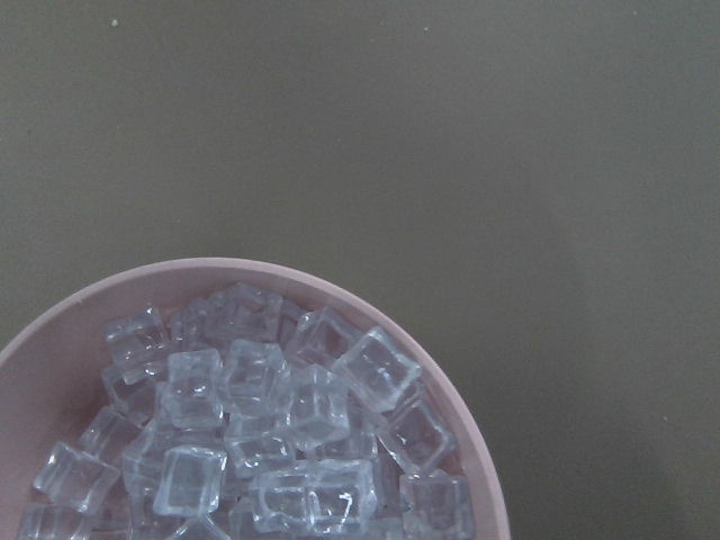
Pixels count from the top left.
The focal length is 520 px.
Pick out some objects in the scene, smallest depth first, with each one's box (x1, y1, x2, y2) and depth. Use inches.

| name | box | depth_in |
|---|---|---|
| clear ice cube | [332, 326, 422, 413] | 7.4 |
| clear ice cube | [399, 475, 474, 540] | 7.8 |
| clear ice cube | [377, 399, 456, 474] | 7.8 |
| clear ice cube | [307, 403, 378, 460] | 7.9 |
| clear ice cube | [278, 364, 349, 452] | 7.9 |
| clear ice cube | [255, 459, 377, 536] | 8.0 |
| pink bowl | [0, 258, 510, 540] | 8.0 |
| clear ice cube | [162, 349, 223, 430] | 8.0 |
| clear ice cube | [224, 415, 295, 478] | 8.0 |
| clear ice cube | [153, 446, 226, 516] | 8.0 |
| clear ice cube | [217, 340, 287, 416] | 8.0 |
| clear ice cube | [285, 307, 361, 369] | 8.1 |
| clear ice cube | [104, 307, 170, 384] | 8.2 |
| clear ice cube | [205, 284, 282, 349] | 8.3 |
| clear ice cube | [34, 442, 119, 515] | 8.5 |
| clear ice cube | [79, 406, 141, 465] | 8.6 |
| clear ice cube | [101, 364, 155, 425] | 8.7 |

